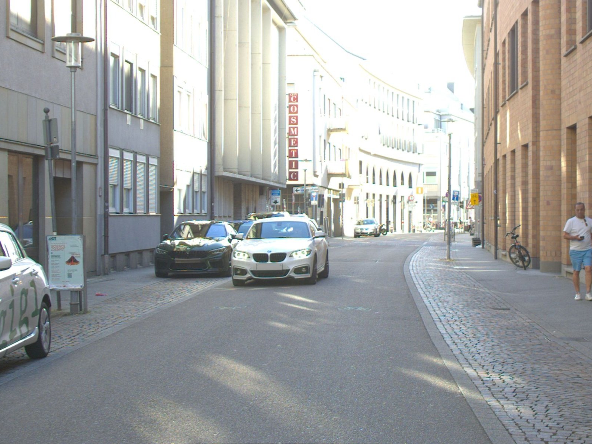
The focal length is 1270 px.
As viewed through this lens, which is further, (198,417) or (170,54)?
(170,54)

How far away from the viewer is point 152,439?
8169 mm

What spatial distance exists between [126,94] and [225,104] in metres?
14.8

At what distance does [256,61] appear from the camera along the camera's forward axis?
54.9 meters

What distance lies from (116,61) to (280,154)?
31194 millimetres

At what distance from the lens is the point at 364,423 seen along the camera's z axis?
29.4 ft

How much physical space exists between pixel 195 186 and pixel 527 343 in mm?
27827

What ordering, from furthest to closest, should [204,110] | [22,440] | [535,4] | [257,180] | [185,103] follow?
[257,180], [204,110], [185,103], [535,4], [22,440]

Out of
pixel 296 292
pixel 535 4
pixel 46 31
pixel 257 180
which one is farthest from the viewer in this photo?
pixel 257 180

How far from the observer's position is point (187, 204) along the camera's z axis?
40660mm

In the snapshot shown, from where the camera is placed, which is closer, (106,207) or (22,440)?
(22,440)

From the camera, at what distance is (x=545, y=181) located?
113 feet

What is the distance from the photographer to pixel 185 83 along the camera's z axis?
40572 mm

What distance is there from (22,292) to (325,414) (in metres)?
3.94

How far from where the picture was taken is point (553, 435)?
28.9 feet

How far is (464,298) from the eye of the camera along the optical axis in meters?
22.5

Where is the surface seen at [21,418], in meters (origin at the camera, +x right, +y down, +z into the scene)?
(-2.01, 1.43, 9.23)

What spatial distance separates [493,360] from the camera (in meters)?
13.2

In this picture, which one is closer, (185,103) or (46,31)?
(46,31)

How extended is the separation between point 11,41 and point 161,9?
13.4 meters

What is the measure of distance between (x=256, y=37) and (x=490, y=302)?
34835mm

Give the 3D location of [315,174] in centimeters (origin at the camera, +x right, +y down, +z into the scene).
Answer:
(119, -300, 7987)

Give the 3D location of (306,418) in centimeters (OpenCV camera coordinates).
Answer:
(7, 141, 917)
